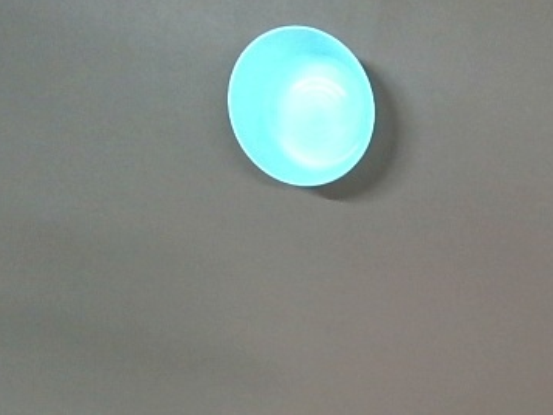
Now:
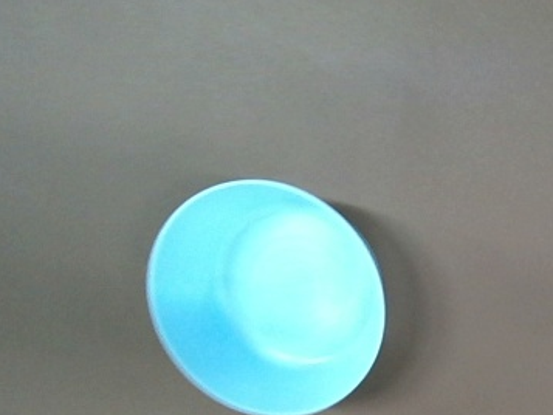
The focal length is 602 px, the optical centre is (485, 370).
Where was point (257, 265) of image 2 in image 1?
[292, 96]
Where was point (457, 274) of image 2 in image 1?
[419, 100]
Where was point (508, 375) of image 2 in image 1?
[454, 169]
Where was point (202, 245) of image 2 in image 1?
[259, 76]
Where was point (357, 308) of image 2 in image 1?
[356, 123]
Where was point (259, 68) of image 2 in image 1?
out of view
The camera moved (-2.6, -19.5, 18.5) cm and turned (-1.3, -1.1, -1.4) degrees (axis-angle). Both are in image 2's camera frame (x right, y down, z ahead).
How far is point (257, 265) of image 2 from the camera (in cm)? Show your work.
Same point in image 1: (292, 96)
Lens distortion: small
With the camera's turn undone = (292, 96) rotated by (1.3, 1.1, 1.4) degrees = (310, 76)
Disparity in y = 76 − 265 = -189 px
Pixels from centre = 76 − 370 = -294 px
Depth = (focal length × move down − pixels from centre × move ahead) / disparity = (602 × (-19.5) − (-294) × 18.5) / (-189) = (-11739 − (-5439)) / (-189) = -6300 / (-189) = 33.3 cm
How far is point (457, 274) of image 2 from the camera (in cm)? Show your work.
Same point in image 1: (419, 100)
Lens distortion: small
With the camera's turn undone = (419, 100) rotated by (1.3, 1.1, 1.4) degrees = (437, 83)
Disparity in y = 83 − 274 = -191 px
Pixels from centre = 83 − 370 = -287 px
Depth = (focal length × move down − pixels from centre × move ahead) / disparity = (602 × (-19.5) − (-287) × 18.5) / (-191) = (-11739 − (-5309.5)) / (-191) = -6429.5 / (-191) = 33.7 cm
